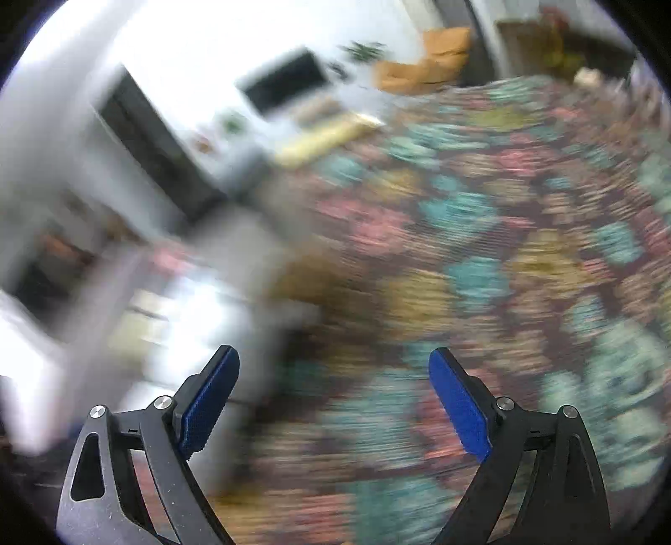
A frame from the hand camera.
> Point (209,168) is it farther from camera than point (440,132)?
yep
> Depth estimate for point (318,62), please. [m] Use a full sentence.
Point (318,62) appears at a camera distance of 1.90 metres.
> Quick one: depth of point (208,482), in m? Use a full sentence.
The distance between the lens and point (208,482) is 0.13 metres.
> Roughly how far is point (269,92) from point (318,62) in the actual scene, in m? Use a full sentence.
Point (318,62) lies at a distance from point (269,92) of about 0.60 metres.
